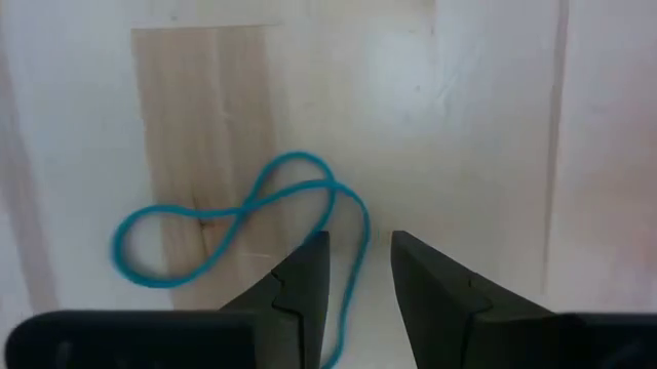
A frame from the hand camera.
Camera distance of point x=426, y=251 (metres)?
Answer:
Around 0.09 m
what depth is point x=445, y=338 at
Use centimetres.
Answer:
Around 7 cm
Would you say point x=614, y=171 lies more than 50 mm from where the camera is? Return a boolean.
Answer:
True
